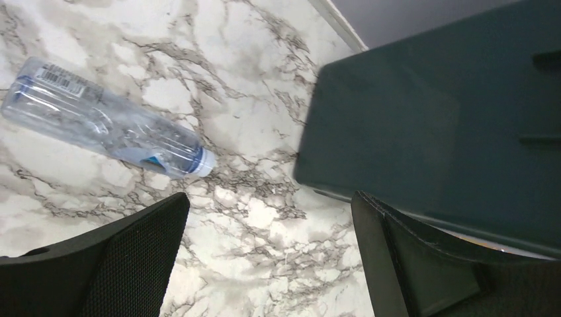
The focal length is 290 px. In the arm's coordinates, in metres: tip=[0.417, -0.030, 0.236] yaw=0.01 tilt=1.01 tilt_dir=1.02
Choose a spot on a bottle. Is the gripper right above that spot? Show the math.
Bottle: at (57, 104)
Going straight down, the gripper lands at: (145, 168)
Offset right in the picture ≈ -0.075 m
Offset up in the picture ≈ 0.064 m
Picture right, in the arm's axes = (cos(yaw), sin(yaw)) = (cos(0.01), sin(0.01)) = (1.000, 0.010)
Picture up, in the arm's axes = (-sin(yaw), cos(yaw)) = (-0.010, 1.000)
Move = offset right × picture right + offset up × picture up = -0.075 × (1.000, 0.010) + 0.064 × (-0.010, 1.000) = (-0.076, 0.063) m
Target = tip + move = (0.417, -0.030) + (-0.076, 0.063) = (0.341, 0.033) m
Length of the move = √((-0.076)² + 0.063²) = 0.099 m
Lined up (within 0.02 m)? 0.099 ≥ 0.02, so no
